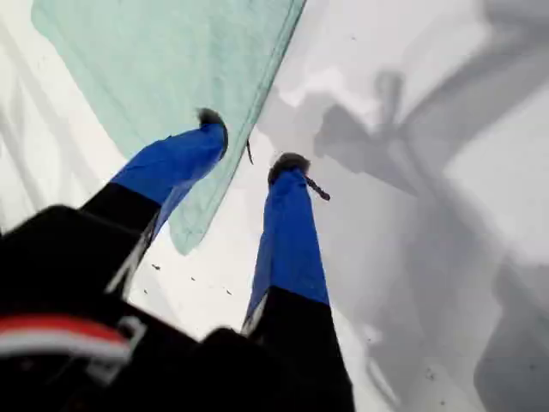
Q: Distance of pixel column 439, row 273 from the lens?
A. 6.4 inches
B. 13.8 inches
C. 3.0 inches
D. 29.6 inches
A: A
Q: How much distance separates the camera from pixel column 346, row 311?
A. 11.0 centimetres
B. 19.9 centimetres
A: B
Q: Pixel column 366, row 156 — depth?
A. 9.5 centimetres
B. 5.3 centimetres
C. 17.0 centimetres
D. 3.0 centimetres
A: C
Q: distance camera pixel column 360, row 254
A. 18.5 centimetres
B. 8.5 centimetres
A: A
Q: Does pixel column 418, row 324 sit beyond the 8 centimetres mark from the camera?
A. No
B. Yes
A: B
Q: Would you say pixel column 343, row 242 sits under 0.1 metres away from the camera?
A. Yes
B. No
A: B
